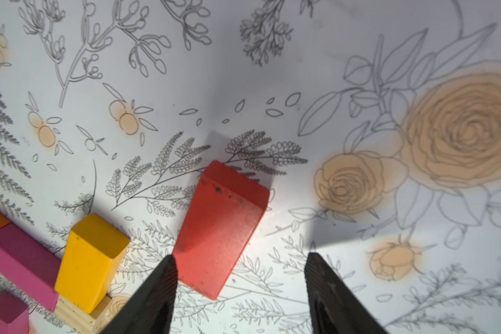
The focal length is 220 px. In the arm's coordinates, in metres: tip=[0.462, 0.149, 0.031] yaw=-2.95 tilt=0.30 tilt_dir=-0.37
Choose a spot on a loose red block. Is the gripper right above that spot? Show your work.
Loose red block: pixel (221, 226)
Spot straight below the gripper: (240, 265)
Gap right in the image ≈ -0.008 m
Gap up in the image ≈ 0.018 m
Image right, in the arm's axes = (cos(yaw), sin(yaw)) = (cos(-2.95), sin(-2.95)) = (-0.982, -0.190)
Image up, in the arm's axes = (-sin(yaw), cos(yaw)) = (0.190, -0.982)
Move = gap right × image right + gap up × image up = -0.008 × (-0.982, -0.190) + 0.018 × (0.190, -0.982) = (0.011, -0.016) m
Target = tip + move = (0.462, 0.149) + (0.011, -0.016) = (0.473, 0.133) m
Distance to move = √(0.011² + (-0.016)²) = 0.019 m
Lined up (within 0.02 m)? 0.019 < 0.02, so yes
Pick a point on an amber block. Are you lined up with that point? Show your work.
Amber block: pixel (90, 259)
Spot straight below the gripper: (240, 265)
Gap right in the image ≈ -0.087 m
Gap up in the image ≈ -0.019 m (measured in the arm's xy plane; from this camera angle, the point appears above the landing spot)
Image right, in the arm's axes = (cos(yaw), sin(yaw)) = (cos(-2.95), sin(-2.95)) = (-0.982, -0.190)
Image up, in the arm's axes = (-sin(yaw), cos(yaw)) = (0.190, -0.982)
Move = gap right × image right + gap up × image up = -0.087 × (-0.982, -0.190) + (-0.019) × (0.190, -0.982) = (0.082, 0.035) m
Target = tip + move = (0.462, 0.149) + (0.082, 0.035) = (0.544, 0.184) m
Distance to move = √(0.082² + 0.035²) = 0.089 m
Lined up (within 0.02 m)? 0.089 ≥ 0.02, so no
